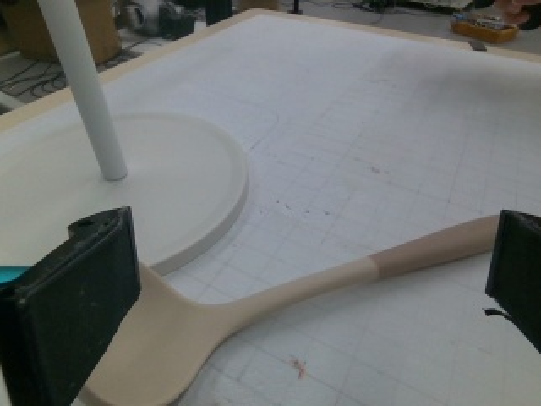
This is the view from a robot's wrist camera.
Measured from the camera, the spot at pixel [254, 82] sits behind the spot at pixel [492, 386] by 11 inches.
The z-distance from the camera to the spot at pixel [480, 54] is 22 inches.
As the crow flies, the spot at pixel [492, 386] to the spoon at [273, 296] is 5 inches.
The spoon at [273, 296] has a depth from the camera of 8 inches.
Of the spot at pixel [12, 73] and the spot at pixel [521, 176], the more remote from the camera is the spot at pixel [12, 73].
